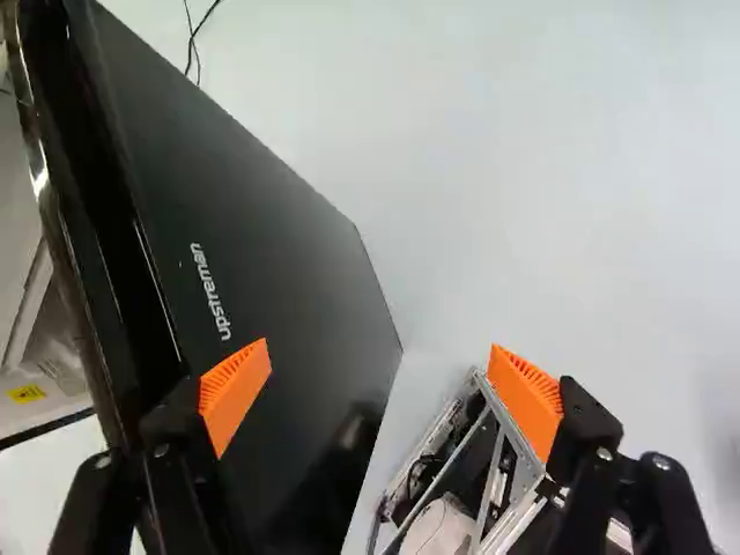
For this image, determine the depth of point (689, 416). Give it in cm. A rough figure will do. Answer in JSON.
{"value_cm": 77}
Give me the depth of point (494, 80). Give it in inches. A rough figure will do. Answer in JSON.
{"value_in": 34}
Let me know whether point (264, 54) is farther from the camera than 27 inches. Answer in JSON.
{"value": true}
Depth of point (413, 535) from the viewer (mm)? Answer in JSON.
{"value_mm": 501}
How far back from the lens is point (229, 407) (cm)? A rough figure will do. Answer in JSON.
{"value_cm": 13}
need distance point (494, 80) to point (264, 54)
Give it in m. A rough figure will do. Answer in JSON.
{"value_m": 0.82}
